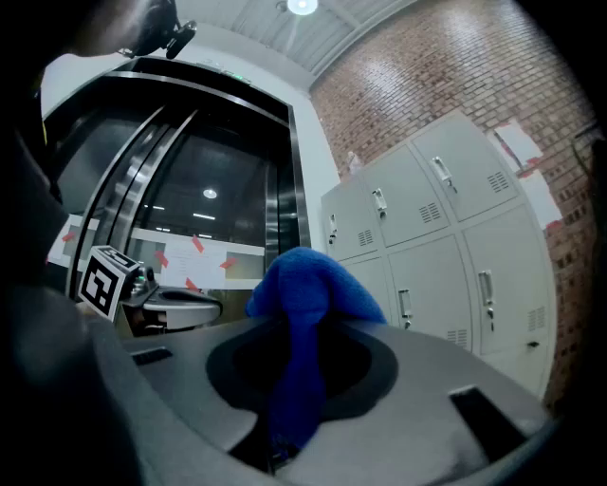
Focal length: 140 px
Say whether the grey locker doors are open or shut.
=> The grey locker doors are shut.
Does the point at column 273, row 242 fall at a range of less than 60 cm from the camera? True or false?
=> false
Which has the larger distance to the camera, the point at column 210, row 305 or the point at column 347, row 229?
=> the point at column 347, row 229
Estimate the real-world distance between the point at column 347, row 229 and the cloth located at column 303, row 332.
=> 66.8 cm
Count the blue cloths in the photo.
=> There is one blue cloth.
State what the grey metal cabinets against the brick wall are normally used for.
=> Storing personal belongings securely
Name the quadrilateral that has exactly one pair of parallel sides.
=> A trapezoid (trapezium)
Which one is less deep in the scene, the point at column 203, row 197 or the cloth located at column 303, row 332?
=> the cloth located at column 303, row 332
